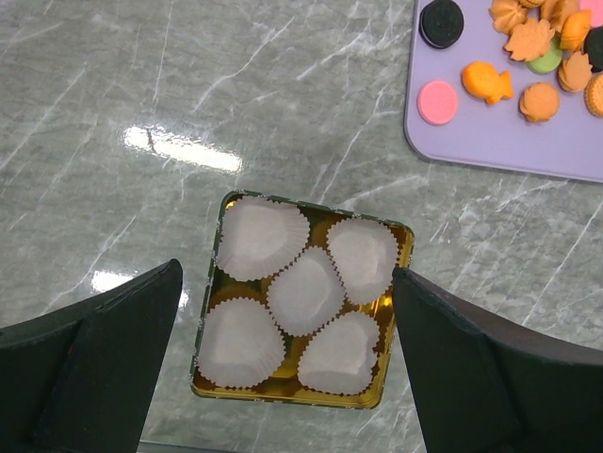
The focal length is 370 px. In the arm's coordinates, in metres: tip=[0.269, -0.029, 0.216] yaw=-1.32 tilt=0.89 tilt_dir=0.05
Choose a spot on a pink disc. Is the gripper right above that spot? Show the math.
Pink disc: pixel (438, 99)
Going straight down, the gripper lands at: (245, 244)
Error right in the picture ≈ 0.195 m
Error up in the picture ≈ 0.147 m
Picture right, in the arm's axes = (cos(yaw), sin(yaw)) = (cos(-1.32), sin(-1.32)) = (0.248, -0.969)
Picture up, in the arm's axes = (-sin(yaw), cos(yaw)) = (0.969, 0.248)
Move = error right × picture right + error up × picture up = 0.195 × (0.248, -0.969) + 0.147 × (0.969, 0.248) = (0.191, -0.152) m
Goal = tip + move = (0.269, -0.029) + (0.191, -0.152) = (0.460, -0.181) m
Distance to move = √(0.191² + (-0.152)²) = 0.244 m
Lined up (within 0.02 m)? 0.244 ≥ 0.02, so no
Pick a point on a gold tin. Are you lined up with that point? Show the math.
Gold tin: pixel (281, 387)
Going straight down, the gripper lands at: (245, 244)
Error right in the picture ≈ 0.034 m
Error up in the picture ≈ -0.133 m
Picture right, in the arm's axes = (cos(yaw), sin(yaw)) = (cos(-1.32), sin(-1.32)) = (0.248, -0.969)
Picture up, in the arm's axes = (-sin(yaw), cos(yaw)) = (0.969, 0.248)
Move = error right × picture right + error up × picture up = 0.034 × (0.248, -0.969) + (-0.133) × (0.969, 0.248) = (-0.120, -0.066) m
Goal = tip + move = (0.269, -0.029) + (-0.120, -0.066) = (0.149, -0.095) m
Distance to move = √((-0.120)² + (-0.066)²) = 0.137 m
Lined up (within 0.02 m)? 0.137 ≥ 0.02, so no
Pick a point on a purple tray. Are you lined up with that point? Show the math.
Purple tray: pixel (493, 136)
Going straight down, the gripper lands at: (245, 244)
Error right in the picture ≈ 0.266 m
Error up in the picture ≈ 0.116 m
Picture right, in the arm's axes = (cos(yaw), sin(yaw)) = (cos(-1.32), sin(-1.32)) = (0.248, -0.969)
Picture up, in the arm's axes = (-sin(yaw), cos(yaw)) = (0.969, 0.248)
Move = error right × picture right + error up × picture up = 0.266 × (0.248, -0.969) + 0.116 × (0.969, 0.248) = (0.178, -0.229) m
Goal = tip + move = (0.269, -0.029) + (0.178, -0.229) = (0.447, -0.258) m
Distance to move = √(0.178² + (-0.229)²) = 0.290 m
Lined up (within 0.02 m)? 0.290 ≥ 0.02, so no
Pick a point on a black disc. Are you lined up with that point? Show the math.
Black disc: pixel (443, 21)
Going straight down, the gripper lands at: (245, 244)
Error right in the picture ≈ 0.193 m
Error up in the picture ≈ 0.222 m
Picture right, in the arm's axes = (cos(yaw), sin(yaw)) = (cos(-1.32), sin(-1.32)) = (0.248, -0.969)
Picture up, in the arm's axes = (-sin(yaw), cos(yaw)) = (0.969, 0.248)
Move = error right × picture right + error up × picture up = 0.193 × (0.248, -0.969) + 0.222 × (0.969, 0.248) = (0.263, -0.132) m
Goal = tip + move = (0.269, -0.029) + (0.263, -0.132) = (0.532, -0.161) m
Distance to move = √(0.263² + (-0.132)²) = 0.294 m
Lined up (within 0.02 m)? 0.294 ≥ 0.02, so no
